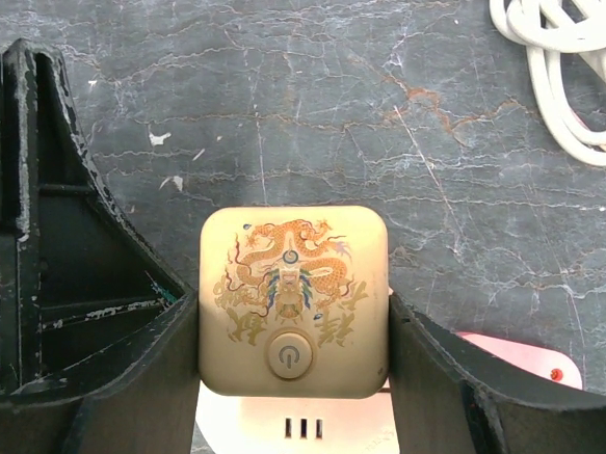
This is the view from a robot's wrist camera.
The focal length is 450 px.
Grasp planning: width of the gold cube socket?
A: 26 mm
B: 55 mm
B
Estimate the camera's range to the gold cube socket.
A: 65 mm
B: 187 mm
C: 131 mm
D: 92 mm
C
